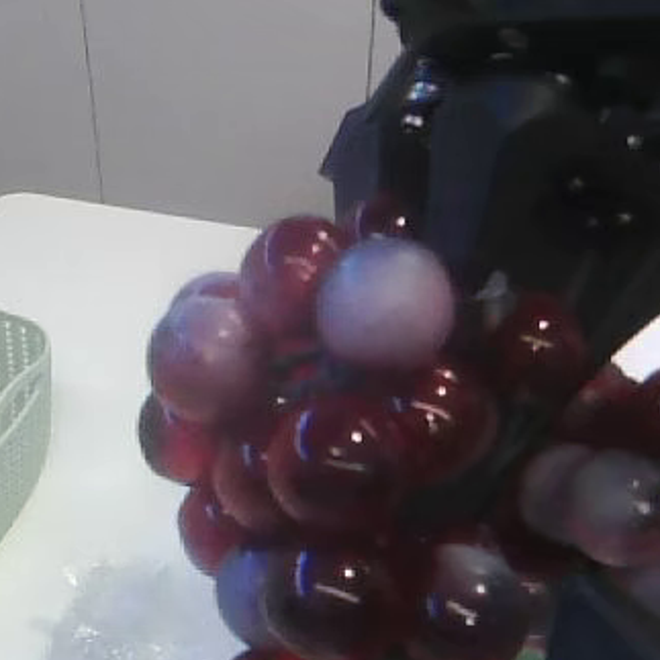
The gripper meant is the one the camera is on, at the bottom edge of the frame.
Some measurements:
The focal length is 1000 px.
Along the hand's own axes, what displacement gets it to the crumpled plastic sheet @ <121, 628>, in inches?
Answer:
The fingertips will meet the crumpled plastic sheet @ <121, 628> after a gripper-frame move of 2.5 inches left, 8.9 inches down and 12.9 inches forward.
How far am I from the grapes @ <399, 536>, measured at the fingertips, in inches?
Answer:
The fingertips are 1.8 inches from the grapes @ <399, 536>.
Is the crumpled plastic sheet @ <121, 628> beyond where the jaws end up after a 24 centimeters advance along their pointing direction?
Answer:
yep
